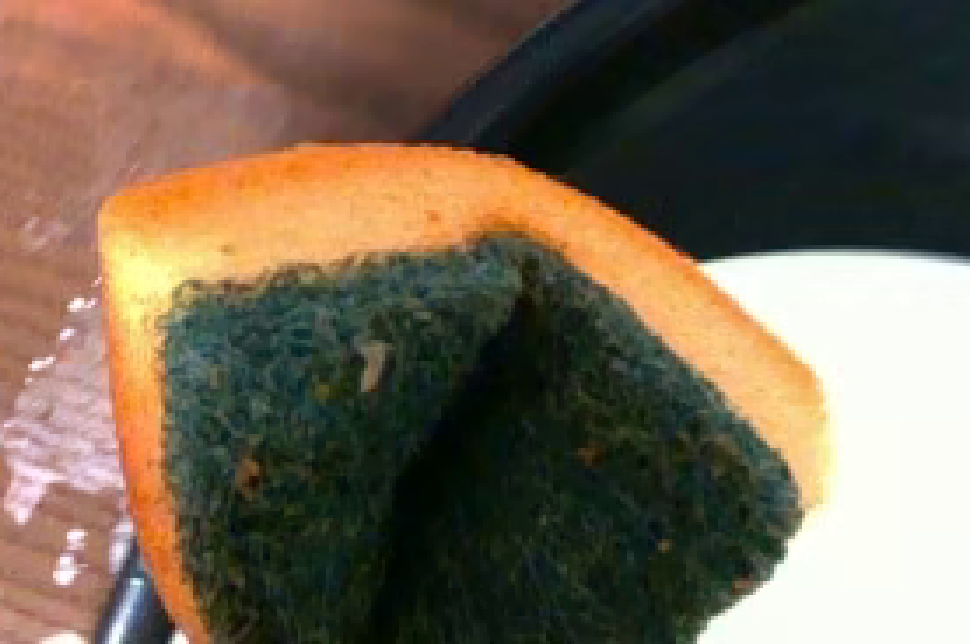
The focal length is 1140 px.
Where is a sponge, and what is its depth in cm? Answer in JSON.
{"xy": [467, 421], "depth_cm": 7.6}
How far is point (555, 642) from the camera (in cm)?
7.7
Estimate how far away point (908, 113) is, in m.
0.16
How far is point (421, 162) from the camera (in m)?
0.08
